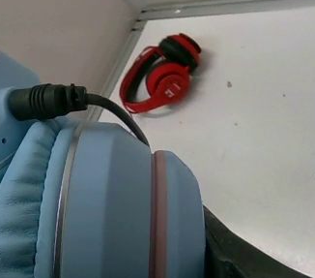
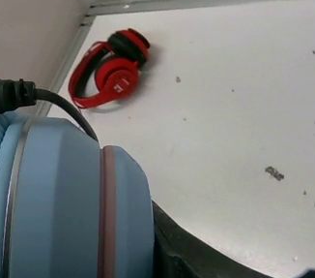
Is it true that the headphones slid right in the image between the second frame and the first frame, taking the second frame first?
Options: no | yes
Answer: yes
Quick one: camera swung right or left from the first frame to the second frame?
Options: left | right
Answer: right
